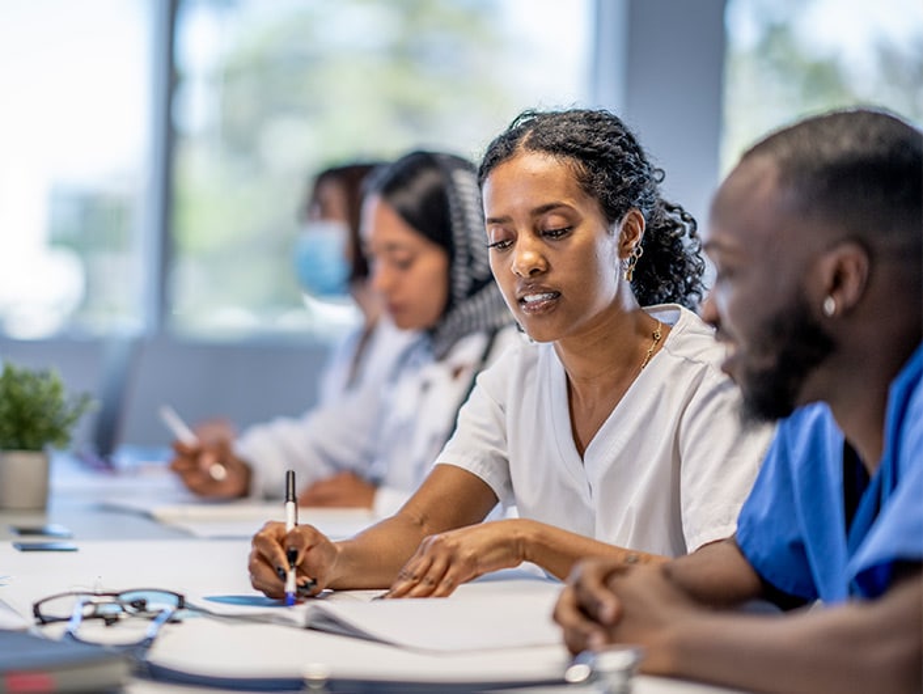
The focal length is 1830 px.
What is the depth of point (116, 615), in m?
1.814
